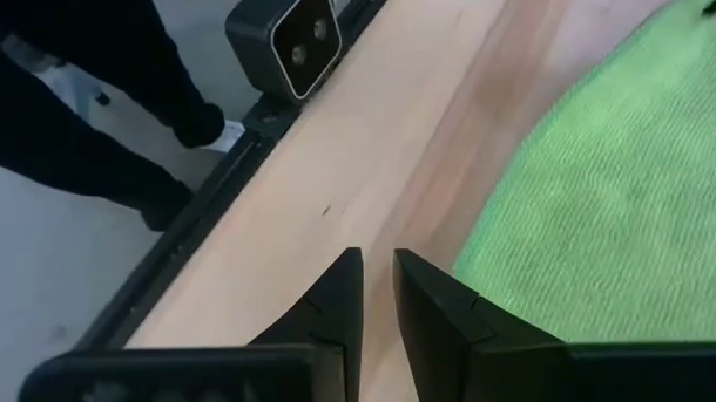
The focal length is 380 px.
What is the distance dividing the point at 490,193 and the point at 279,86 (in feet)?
0.356

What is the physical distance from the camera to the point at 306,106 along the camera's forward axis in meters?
0.204

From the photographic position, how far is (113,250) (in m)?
1.079

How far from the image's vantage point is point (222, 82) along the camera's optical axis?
1.310 meters

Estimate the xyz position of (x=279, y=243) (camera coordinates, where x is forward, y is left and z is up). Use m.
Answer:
(0.174, 0.036, -0.019)

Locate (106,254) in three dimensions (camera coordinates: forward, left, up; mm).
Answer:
(1076, 723, -155)

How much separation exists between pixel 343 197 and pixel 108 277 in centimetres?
112.8

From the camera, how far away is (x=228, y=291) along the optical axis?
16.7 centimetres

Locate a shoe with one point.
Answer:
(205, 128)

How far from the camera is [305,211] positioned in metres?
0.179

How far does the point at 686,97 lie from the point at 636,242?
70 millimetres

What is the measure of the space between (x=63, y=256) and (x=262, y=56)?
49.33 inches

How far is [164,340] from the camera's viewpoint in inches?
6.33

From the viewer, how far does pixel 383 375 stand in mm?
146

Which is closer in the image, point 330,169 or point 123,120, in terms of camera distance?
point 330,169

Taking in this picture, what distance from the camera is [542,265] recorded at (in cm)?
15.0

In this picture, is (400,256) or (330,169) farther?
(330,169)

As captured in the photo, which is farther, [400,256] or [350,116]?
[350,116]
